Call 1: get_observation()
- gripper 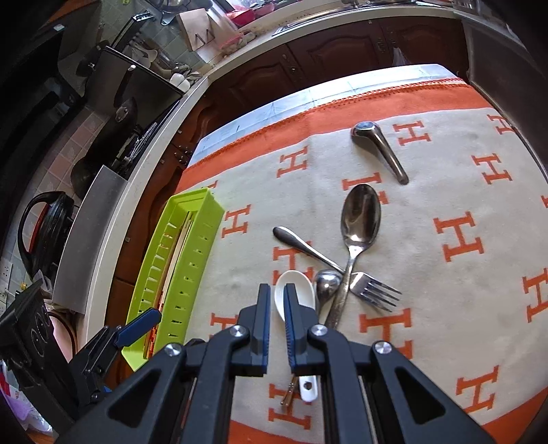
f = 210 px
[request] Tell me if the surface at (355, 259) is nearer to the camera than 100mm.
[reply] no
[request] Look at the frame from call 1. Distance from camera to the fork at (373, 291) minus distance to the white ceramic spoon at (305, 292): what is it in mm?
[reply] -26
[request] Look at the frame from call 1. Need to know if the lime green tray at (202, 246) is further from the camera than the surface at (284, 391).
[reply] yes
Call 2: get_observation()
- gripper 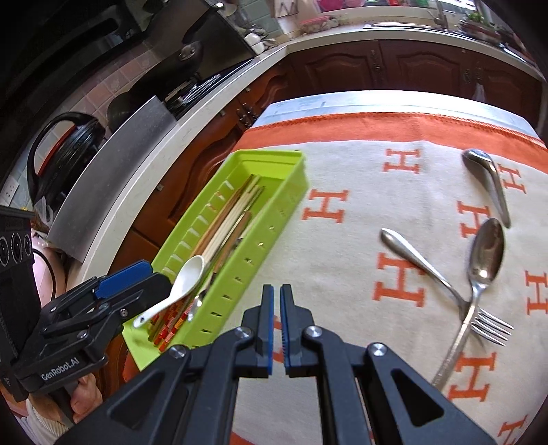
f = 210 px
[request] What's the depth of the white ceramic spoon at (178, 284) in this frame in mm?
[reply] 236
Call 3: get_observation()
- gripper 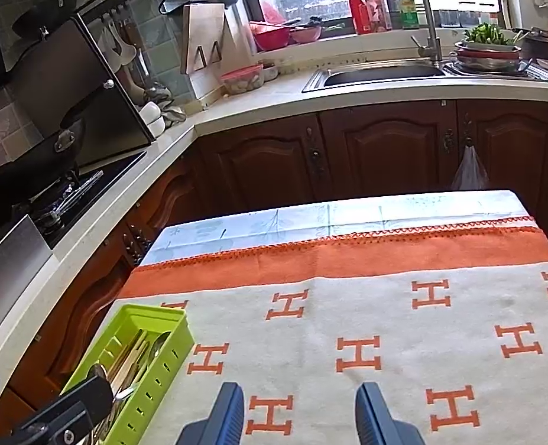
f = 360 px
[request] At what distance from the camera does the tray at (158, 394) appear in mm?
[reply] 353
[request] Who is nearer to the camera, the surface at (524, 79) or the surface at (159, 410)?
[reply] surface at (159, 410)
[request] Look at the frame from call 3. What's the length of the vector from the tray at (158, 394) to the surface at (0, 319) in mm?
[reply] 313
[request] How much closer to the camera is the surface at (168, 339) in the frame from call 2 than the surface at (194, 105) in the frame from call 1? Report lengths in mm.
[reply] 400
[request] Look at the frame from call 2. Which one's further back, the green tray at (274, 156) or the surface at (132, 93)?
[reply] surface at (132, 93)
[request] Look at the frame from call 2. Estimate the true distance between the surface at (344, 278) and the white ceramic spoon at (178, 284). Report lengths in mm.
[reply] 193
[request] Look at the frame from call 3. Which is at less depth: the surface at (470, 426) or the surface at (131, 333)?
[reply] surface at (470, 426)
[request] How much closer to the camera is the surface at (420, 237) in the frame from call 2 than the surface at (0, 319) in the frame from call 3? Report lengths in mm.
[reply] 270
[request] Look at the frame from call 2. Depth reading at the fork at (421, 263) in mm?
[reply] 147
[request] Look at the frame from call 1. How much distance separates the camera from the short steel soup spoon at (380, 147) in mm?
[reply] 200
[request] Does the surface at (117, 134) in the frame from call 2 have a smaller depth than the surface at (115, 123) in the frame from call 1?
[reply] yes
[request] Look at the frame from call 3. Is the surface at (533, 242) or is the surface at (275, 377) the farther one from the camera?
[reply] surface at (533, 242)
